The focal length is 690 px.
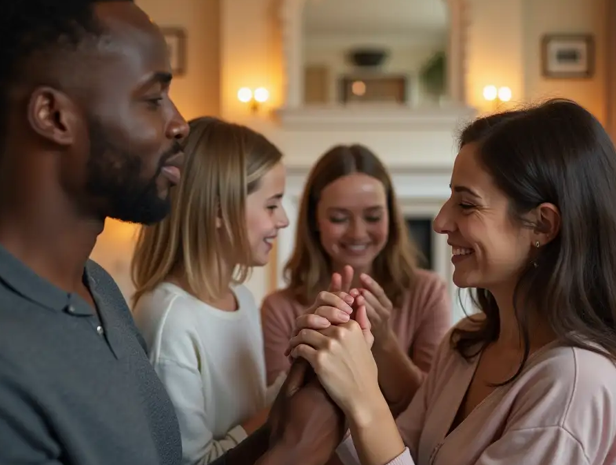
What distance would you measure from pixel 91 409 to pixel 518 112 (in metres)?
0.84

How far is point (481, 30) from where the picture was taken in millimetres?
4935

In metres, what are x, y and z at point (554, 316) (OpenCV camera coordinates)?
(0.38, 0.13, 1.07)

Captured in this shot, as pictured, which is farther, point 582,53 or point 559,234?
point 582,53

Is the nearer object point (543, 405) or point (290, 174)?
point (543, 405)

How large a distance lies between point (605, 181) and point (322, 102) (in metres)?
4.11

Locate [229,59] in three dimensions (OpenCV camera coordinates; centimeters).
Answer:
(-57, -126, 497)

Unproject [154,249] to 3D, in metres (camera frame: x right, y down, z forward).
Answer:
(-0.31, 0.03, 1.41)

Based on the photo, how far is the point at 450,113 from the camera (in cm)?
487

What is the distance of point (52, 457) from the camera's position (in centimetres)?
66

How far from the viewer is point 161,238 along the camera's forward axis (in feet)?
4.61

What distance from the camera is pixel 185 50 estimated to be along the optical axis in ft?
17.1

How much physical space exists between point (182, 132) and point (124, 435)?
33 cm

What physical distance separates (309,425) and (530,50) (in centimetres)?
482

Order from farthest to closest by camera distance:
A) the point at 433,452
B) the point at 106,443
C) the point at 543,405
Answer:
the point at 433,452
the point at 543,405
the point at 106,443

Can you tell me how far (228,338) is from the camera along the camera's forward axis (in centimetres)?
140

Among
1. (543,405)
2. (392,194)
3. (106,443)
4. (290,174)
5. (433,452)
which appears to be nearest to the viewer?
(106,443)

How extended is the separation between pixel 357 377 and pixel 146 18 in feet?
1.91

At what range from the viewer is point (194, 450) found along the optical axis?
3.94 feet

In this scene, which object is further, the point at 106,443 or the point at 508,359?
the point at 508,359

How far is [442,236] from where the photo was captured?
196 inches

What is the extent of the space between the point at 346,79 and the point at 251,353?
3897 millimetres

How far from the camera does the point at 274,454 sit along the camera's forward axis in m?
0.92
